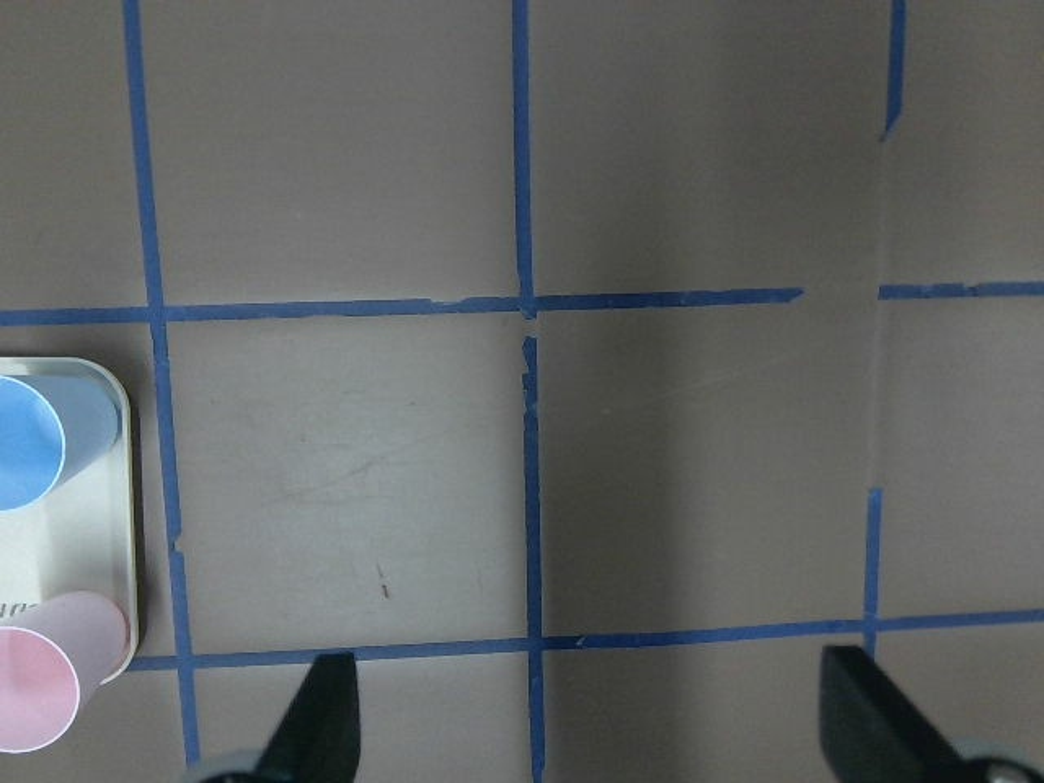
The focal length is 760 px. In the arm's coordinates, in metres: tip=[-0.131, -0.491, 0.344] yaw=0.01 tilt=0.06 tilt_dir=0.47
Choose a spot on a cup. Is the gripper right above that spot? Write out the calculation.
Cup: at (62, 645)
Spot straight below the gripper: (521, 434)
Error right in the image ~ -0.270 m
Error up in the image ~ -0.104 m
Image right, in the arm's axes = (cos(yaw), sin(yaw)) = (cos(0.01), sin(0.01)) = (1.000, 0.010)
Image up, in the arm's axes = (-sin(yaw), cos(yaw)) = (-0.010, 1.000)
Move = error right * image right + error up * image up = -0.270 * (1.000, 0.010) + (-0.104) * (-0.010, 1.000) = (-0.269, -0.107) m
New position = tip + move = (-0.131, -0.491) + (-0.269, -0.107) = (-0.400, -0.598) m
Distance to move = sqrt((-0.269)**2 + (-0.107)**2) = 0.289 m
Lined up (within 0.02 m)? 0.289 >= 0.02, so no
